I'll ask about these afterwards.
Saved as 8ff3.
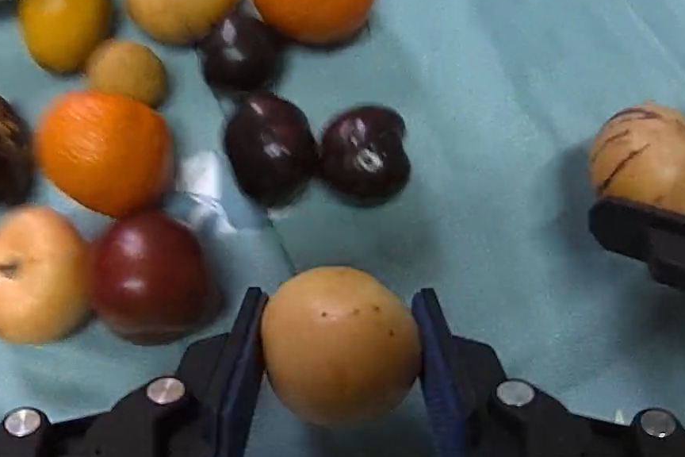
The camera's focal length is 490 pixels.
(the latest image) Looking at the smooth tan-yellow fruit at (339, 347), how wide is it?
About 3.3 centimetres.
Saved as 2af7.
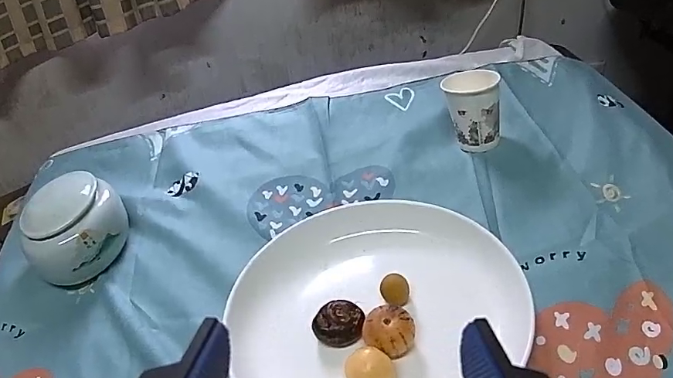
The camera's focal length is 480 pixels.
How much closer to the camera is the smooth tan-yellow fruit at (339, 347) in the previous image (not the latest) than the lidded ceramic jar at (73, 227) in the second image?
35.5 centimetres.
